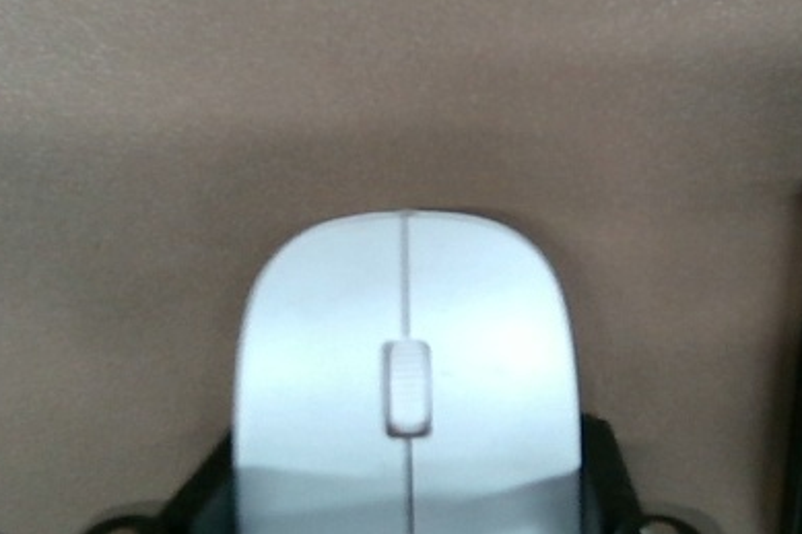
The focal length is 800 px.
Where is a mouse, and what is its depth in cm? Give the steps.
Pixel: (409, 401)
Opposite edges: (234, 442), (578, 442)
Size in pixels = 578 − 234 = 344 px
True size ≈ 5.7 cm
Depth = focal length × true size / size in pixels = 800 × 5.7 / 344 = 13.3 cm
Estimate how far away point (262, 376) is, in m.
0.131
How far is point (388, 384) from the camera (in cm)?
13.1
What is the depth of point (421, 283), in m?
0.135
